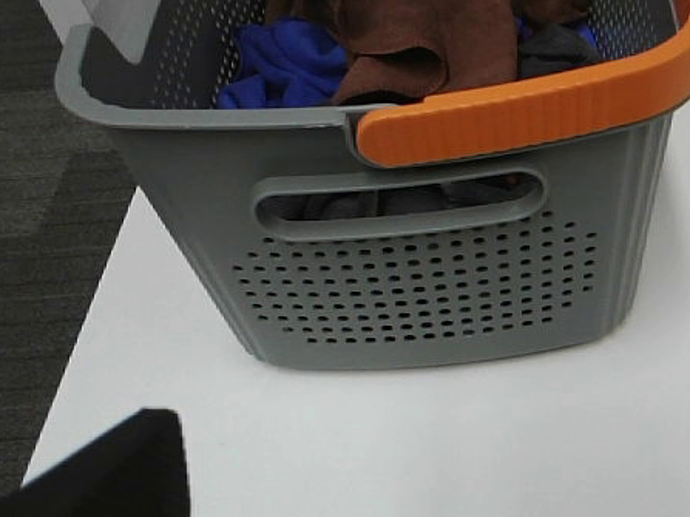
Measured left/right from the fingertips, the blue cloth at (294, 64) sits 9.8cm to the left.
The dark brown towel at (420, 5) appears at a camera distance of 44.5cm.
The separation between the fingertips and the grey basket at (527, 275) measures 24.6cm.
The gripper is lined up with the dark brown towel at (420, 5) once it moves 1.8cm to the left and 5.4cm up.
